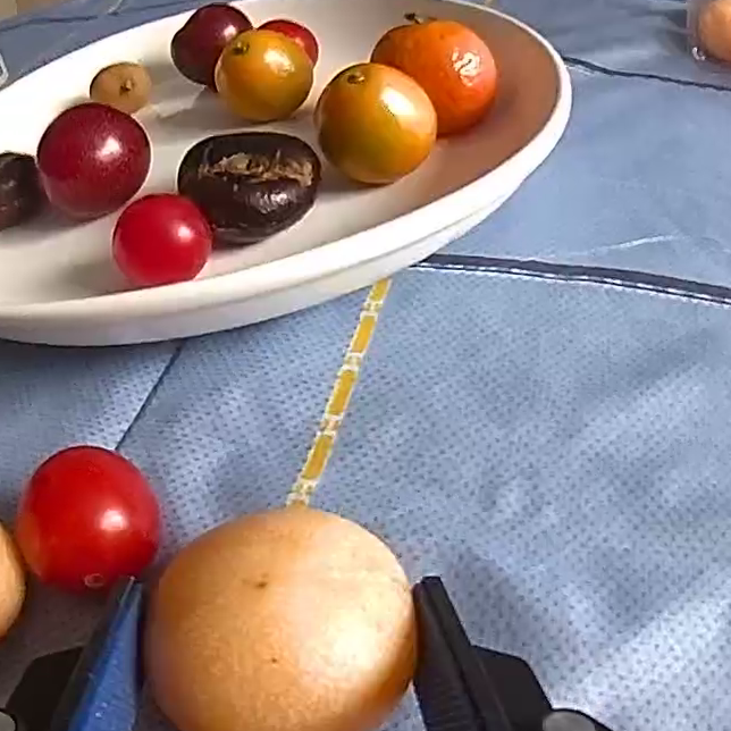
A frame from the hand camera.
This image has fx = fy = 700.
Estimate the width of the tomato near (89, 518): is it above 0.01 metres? yes
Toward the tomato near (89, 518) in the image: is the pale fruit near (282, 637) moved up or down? up
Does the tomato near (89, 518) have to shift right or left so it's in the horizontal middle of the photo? right
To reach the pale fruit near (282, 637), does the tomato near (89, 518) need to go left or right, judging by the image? right
